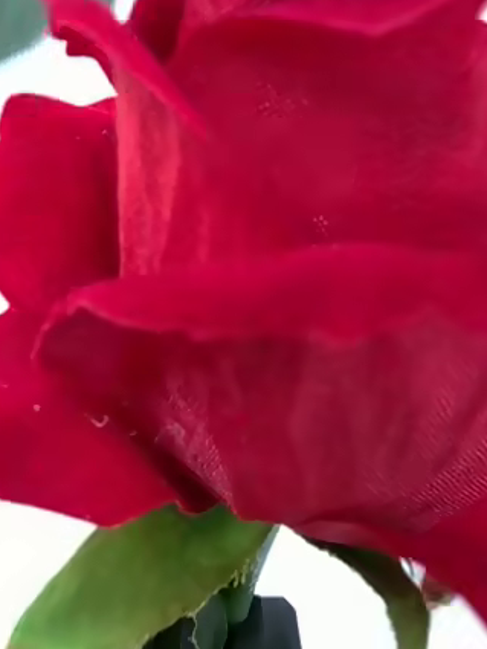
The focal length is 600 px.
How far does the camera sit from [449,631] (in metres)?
0.24

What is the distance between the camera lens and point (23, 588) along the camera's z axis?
0.755 ft

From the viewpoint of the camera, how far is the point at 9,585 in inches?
9.08

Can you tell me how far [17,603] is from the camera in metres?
0.23

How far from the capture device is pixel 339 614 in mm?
212

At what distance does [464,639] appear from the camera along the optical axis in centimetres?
24.1

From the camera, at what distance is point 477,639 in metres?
0.24
